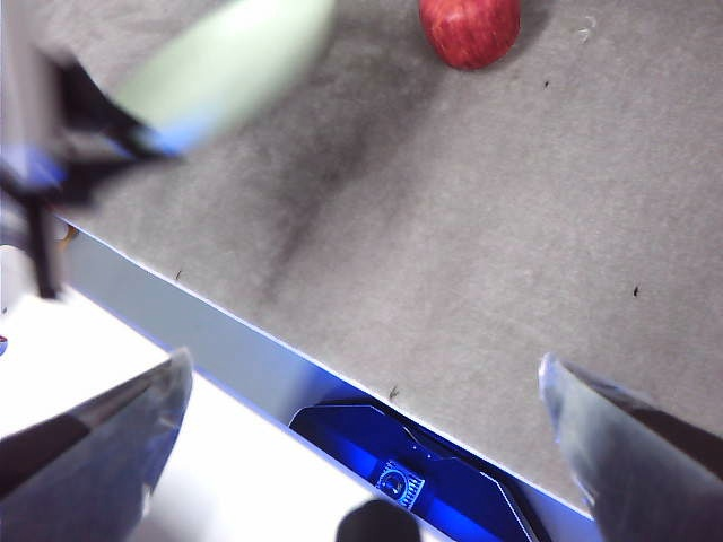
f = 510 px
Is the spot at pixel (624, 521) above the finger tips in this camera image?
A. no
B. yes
A
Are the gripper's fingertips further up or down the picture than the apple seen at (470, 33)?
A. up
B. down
B
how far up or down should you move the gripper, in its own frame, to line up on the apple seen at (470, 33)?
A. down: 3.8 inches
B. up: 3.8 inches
B
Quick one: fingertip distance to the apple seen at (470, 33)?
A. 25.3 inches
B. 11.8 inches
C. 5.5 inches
B
